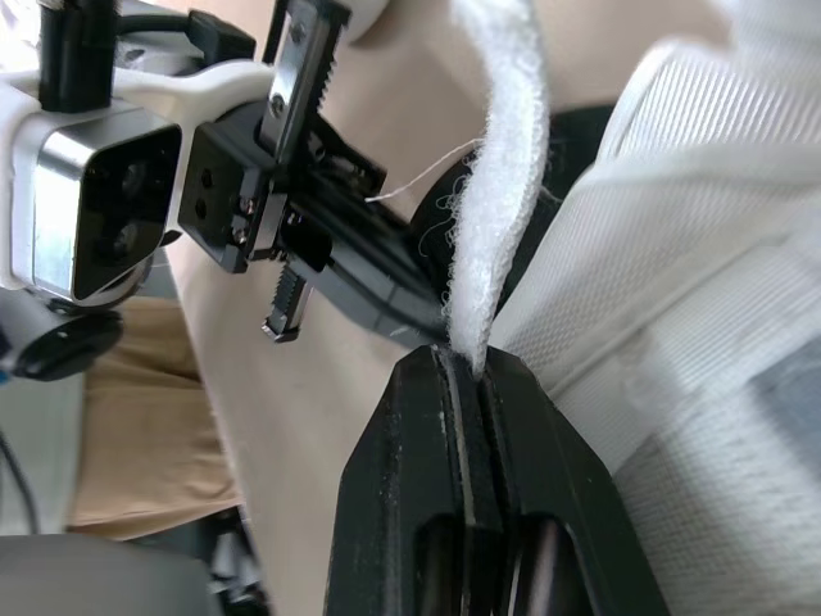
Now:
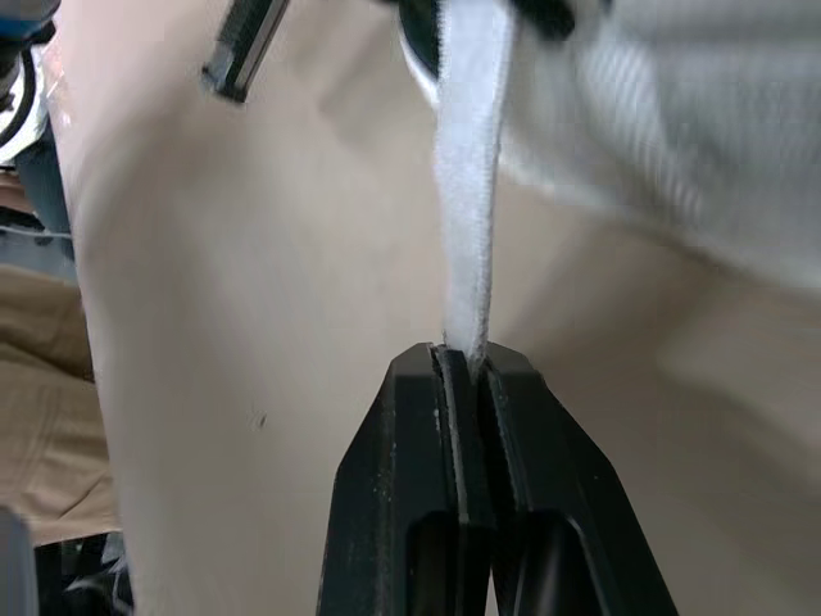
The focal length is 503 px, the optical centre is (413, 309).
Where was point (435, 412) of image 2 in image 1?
on the gripper
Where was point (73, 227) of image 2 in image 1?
[191, 353]
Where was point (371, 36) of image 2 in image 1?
hidden
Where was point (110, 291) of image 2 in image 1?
[228, 426]
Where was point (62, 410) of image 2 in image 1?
[201, 419]
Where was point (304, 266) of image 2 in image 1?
hidden
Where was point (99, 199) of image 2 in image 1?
[206, 335]
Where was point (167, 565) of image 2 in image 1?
out of view
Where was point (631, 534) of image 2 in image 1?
on the gripper
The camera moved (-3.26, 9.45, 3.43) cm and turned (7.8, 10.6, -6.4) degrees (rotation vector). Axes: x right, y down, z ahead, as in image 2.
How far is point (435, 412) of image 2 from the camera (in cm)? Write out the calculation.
Match in image 1: it moves with the camera, so can't triangulate
Depth ≈ 6.8 cm
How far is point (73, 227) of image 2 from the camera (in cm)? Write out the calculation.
Match in image 1: (191, 353)
Lens distortion: small
Without the rotation = (191, 353) rotated by (-7.8, -10.6, 6.4) degrees = (54, 398)
Shift in y = 398 − 227 = 171 px
Pixels from centre = 398 − 309 = 89 px
Depth = (focal length × move down − pixels from centre × move ahead) ÷ shift = (503 × 9.45 − 89 × 3.43) ÷ 171 = (4753.35 − 305.27) ÷ 171 = 4448.08 ÷ 171 = 26.0 cm
